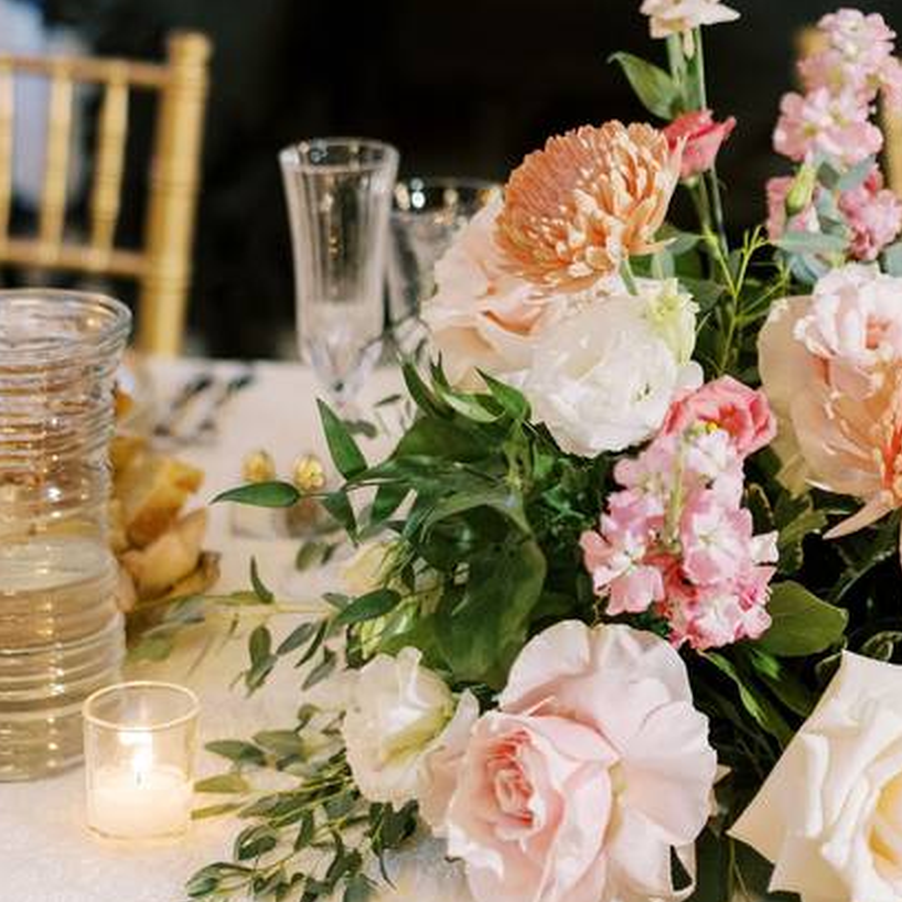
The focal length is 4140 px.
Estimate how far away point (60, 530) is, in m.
2.029
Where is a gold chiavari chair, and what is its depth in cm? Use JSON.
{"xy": [1, 170], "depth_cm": 325.1}
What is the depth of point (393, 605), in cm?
186.1
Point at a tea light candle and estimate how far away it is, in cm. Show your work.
Position in the image: (140, 759)
Endpoints: (135, 839), (146, 682)
Size in the image = sqrt((146 - 135)^2 + (839 - 682)^2) = 157 px
Real size ≈ 7.3 cm
Distance from the camera = focal length * real size / size in the image = 4140 * 7.3 / 157 = 192.5 cm
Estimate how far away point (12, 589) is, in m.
2.002
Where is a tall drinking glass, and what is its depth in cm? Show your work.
Position in the image: (340, 252)
Endpoints: (338, 137), (342, 395)
Size in the image = sqrt((342 - 338)^2 + (395 - 137)^2) = 258 px
Real size ≈ 14.2 cm
Distance from the camera = focal length * real size / size in the image = 4140 * 14.2 / 258 = 227.9 cm
